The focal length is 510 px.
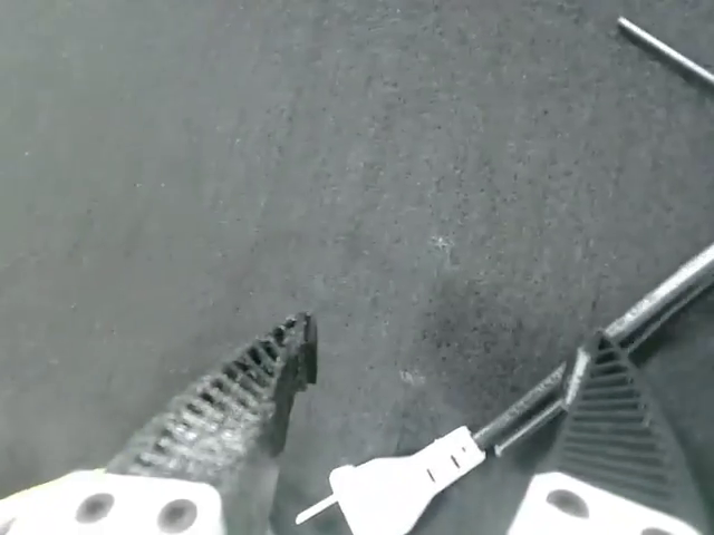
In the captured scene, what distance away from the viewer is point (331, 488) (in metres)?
0.149

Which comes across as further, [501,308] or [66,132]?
[66,132]

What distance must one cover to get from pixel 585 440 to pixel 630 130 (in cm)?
8.9

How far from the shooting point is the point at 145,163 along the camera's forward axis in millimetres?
228

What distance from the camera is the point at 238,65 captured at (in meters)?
0.215

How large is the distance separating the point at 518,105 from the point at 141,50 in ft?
0.630

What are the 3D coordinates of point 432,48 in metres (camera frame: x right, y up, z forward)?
(0.027, 0.071, 0.171)

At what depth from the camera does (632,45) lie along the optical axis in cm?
14.0

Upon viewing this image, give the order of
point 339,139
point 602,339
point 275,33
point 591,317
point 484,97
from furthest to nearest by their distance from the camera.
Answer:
point 275,33, point 339,139, point 484,97, point 591,317, point 602,339

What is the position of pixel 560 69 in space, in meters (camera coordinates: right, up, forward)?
(0.061, 0.055, 0.148)

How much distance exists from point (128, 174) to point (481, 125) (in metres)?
0.160

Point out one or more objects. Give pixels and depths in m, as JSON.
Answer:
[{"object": "black cloth", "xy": [334, 145], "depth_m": 0.180}, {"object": "white two-prong plug", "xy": [392, 489], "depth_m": 0.140}]

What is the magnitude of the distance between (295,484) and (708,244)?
12.9cm

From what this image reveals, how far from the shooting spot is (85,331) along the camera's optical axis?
0.716 ft

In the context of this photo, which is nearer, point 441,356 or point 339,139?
point 441,356

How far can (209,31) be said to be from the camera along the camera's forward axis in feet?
0.753

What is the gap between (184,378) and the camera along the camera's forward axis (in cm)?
18.6

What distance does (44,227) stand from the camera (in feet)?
0.831
